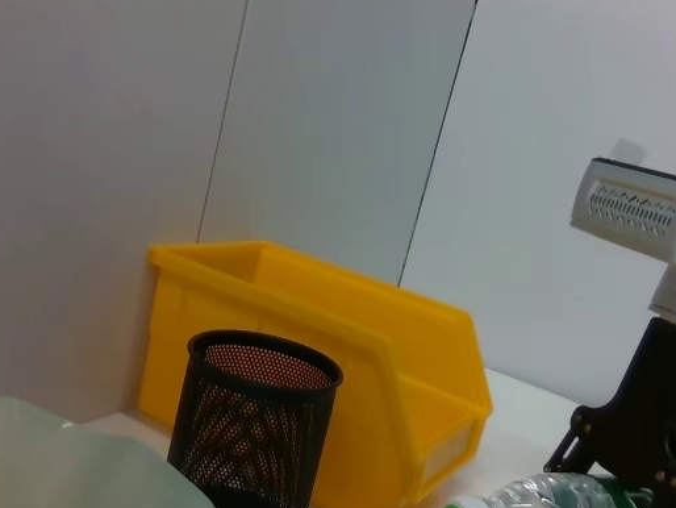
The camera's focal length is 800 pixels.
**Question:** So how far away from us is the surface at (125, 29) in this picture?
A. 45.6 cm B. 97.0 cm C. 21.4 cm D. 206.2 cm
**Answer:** A

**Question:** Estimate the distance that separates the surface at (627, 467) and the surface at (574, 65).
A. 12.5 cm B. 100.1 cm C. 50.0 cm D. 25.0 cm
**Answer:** C

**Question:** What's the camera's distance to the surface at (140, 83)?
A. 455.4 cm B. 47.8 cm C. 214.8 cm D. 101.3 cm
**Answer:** B

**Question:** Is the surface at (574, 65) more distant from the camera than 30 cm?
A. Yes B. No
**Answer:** A

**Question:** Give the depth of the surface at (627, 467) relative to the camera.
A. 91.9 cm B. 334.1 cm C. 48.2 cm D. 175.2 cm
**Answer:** C

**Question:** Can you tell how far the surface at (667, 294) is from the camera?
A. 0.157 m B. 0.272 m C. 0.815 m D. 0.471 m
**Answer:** D

